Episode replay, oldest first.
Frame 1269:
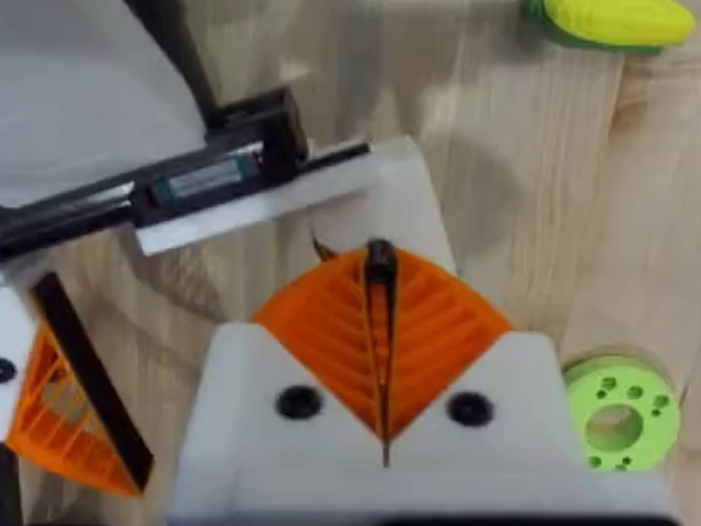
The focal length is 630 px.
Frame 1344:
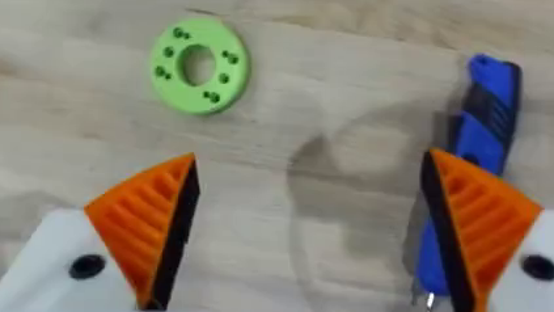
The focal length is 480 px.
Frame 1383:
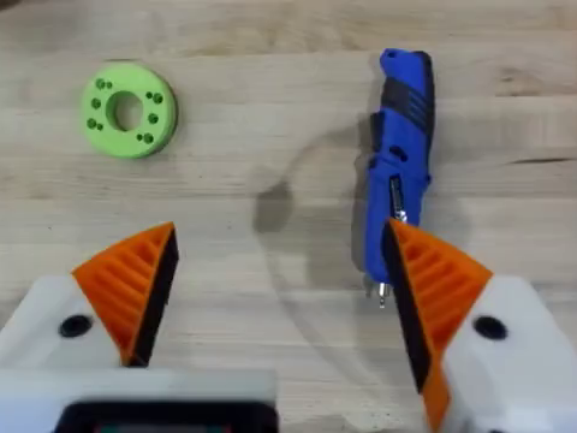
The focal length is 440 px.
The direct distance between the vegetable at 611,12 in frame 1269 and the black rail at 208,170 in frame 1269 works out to 238 mm.
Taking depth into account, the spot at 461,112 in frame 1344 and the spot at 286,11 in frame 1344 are 181 mm apart.
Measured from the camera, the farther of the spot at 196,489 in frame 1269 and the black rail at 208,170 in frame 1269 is the black rail at 208,170 in frame 1269.
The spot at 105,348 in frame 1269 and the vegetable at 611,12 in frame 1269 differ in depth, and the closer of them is the vegetable at 611,12 in frame 1269.
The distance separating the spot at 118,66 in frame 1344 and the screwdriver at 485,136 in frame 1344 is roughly 340 mm.
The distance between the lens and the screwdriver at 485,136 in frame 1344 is 380 mm.
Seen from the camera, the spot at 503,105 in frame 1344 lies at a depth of 378 mm.
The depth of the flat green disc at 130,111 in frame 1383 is 422 mm.
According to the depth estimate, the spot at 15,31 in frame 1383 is 426 mm from the camera.
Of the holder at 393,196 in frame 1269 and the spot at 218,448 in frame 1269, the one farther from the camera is the holder at 393,196 in frame 1269.
